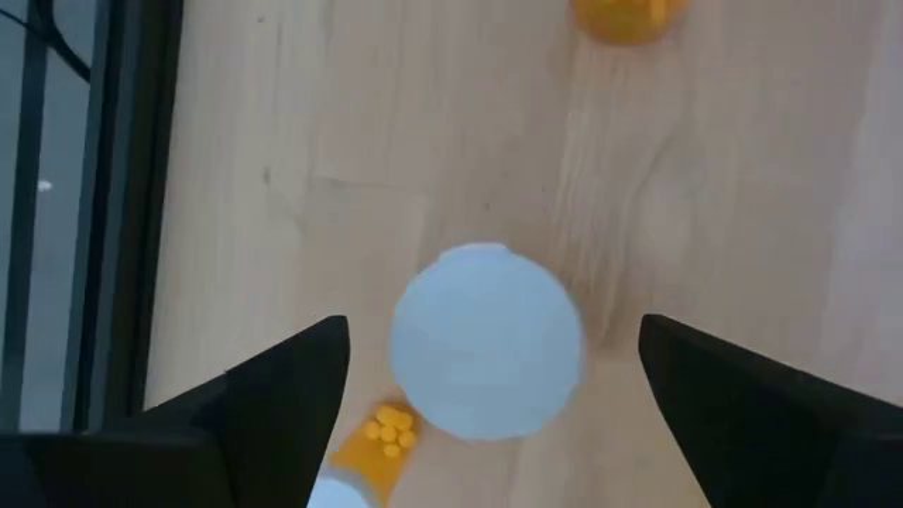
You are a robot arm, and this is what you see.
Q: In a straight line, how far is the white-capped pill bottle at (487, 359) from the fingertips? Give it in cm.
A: 0.9
